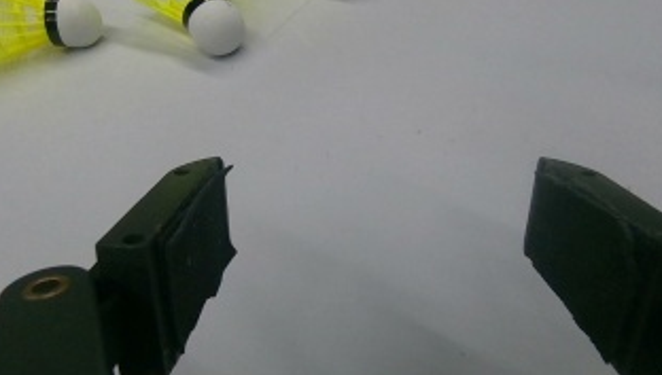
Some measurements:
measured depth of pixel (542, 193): 93 millimetres
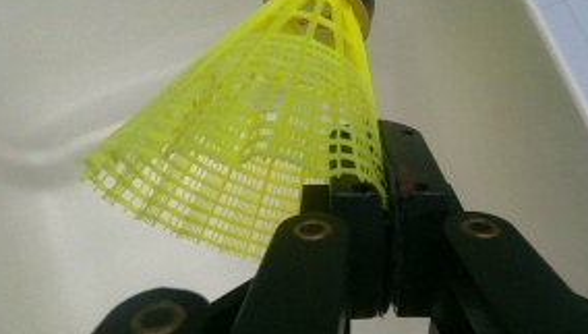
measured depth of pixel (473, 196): 220 millimetres
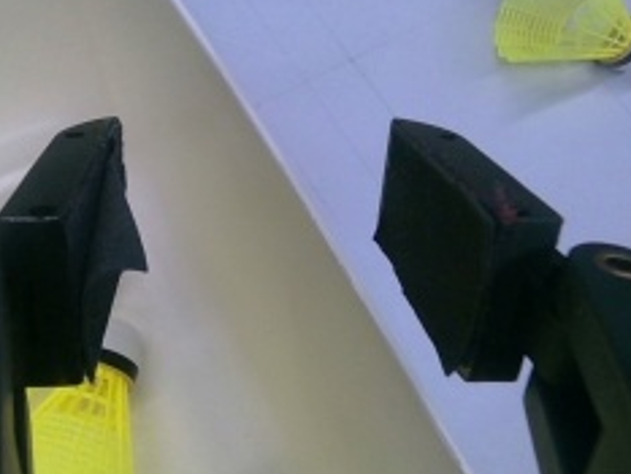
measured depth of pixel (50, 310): 77 millimetres
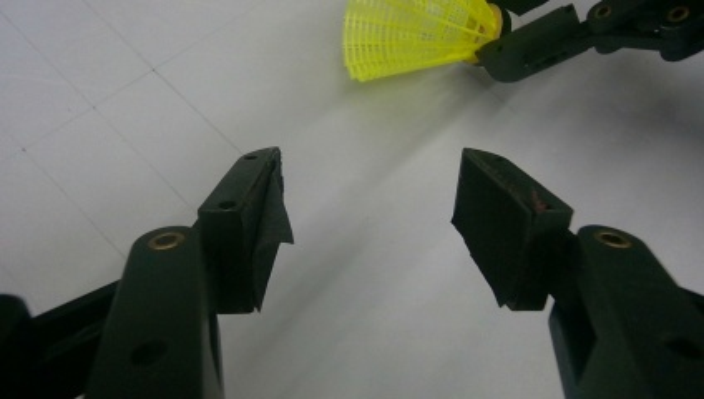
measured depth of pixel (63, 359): 62 millimetres
